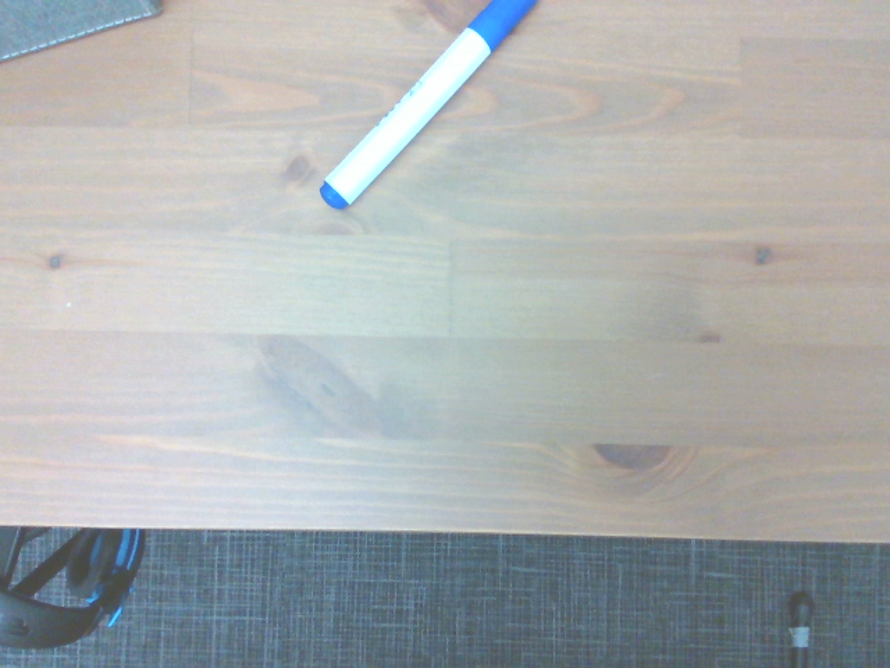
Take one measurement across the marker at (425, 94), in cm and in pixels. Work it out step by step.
True size ≈ 1.5 cm
Endpoints: (415, 85), (440, 109)
Apparent size = √((440 - 415)² + (109 - 85)²) = 35 px
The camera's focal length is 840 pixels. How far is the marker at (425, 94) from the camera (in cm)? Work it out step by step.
Distance from the camera = focal length · true size / apparent size = 840 · 1.5 / 35 = 36.0 cm
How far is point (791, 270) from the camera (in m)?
0.379
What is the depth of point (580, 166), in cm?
38.1
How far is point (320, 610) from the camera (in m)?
1.046
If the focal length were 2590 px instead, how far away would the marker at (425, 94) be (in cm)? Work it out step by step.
Distance from the camera = focal length · true size / apparent size = 2590 · 1.5 / 35 = 111.0 cm
